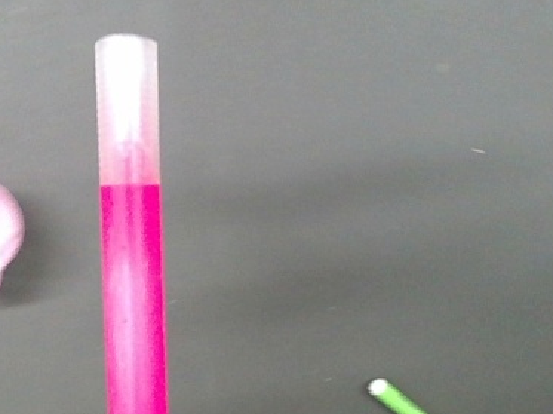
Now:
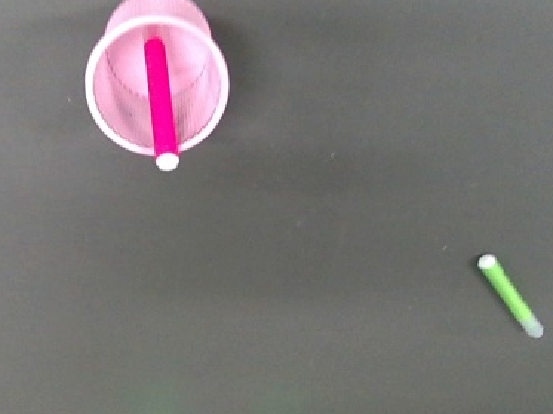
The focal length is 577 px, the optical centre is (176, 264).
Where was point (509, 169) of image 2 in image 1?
[362, 286]
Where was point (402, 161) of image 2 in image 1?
[246, 296]
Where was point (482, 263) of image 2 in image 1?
[374, 389]
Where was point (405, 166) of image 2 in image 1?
[252, 301]
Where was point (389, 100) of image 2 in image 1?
[210, 238]
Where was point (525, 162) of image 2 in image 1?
[376, 276]
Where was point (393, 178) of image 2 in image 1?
[244, 315]
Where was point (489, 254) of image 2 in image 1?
[380, 378]
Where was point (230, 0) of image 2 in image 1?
[24, 173]
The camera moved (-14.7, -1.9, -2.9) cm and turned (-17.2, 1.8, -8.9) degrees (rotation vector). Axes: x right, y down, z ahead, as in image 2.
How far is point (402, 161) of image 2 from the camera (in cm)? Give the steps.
In image 1: (246, 296)
Lens distortion: small
With the camera's turn undone = (246, 296) rotated by (17.2, -1.8, 8.9) degrees = (237, 130)
Disparity in x = 237 - 402 = -165 px
Pixels from centre = 237 - 176 = 61 px
Depth = (focal length × move right - pixels from centre × move ahead) / disparity = (577 × (-14.7) - 61 × (-2.9)) / (-165) = (-8481.9 - (-176.9)) / (-165) = -8305 / (-165) = 50.3 cm
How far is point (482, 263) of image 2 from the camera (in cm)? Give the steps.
In image 1: (374, 389)
Lens distortion: small
With the camera's turn undone = (374, 389) rotated by (17.2, -1.8, 8.9) degrees = (341, 241)
Disparity in x = 341 - 482 = -141 px
Pixels from centre = 341 - 176 = 165 px
Depth = (focal length × move right - pixels from centre × move ahead) / disparity = (577 × (-14.7) - 165 × (-2.9)) / (-141) = (-8481.9 - (-478.5)) / (-141) = -8003.4 / (-141) = 56.8 cm
